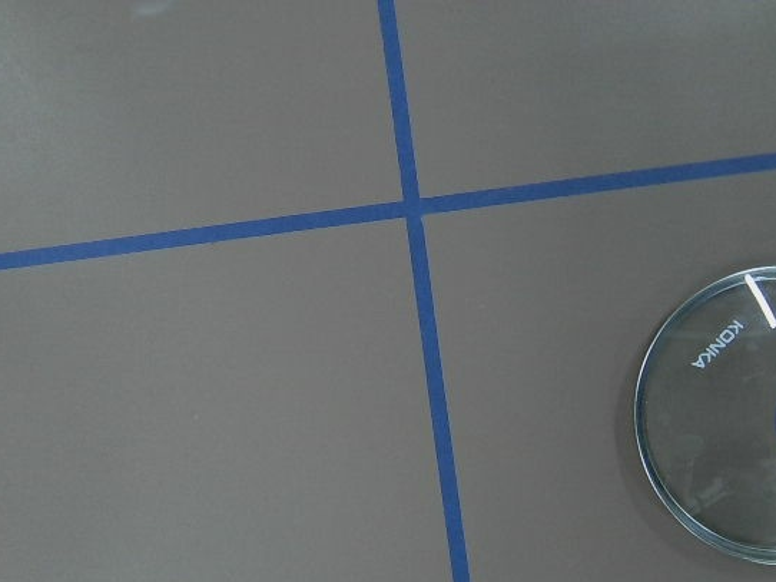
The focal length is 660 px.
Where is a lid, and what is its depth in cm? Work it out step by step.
Location: (720, 404)
Edges: (721, 280), (721, 548)
Size in the image = 548 - 280 = 268 px
Real size ≈ 15.9 cm
Distance = focal length * real size / size in the image = 660 * 15.9 / 268 = 39.2 cm
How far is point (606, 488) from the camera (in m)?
0.403
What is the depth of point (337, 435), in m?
0.408
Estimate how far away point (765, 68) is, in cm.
40.6
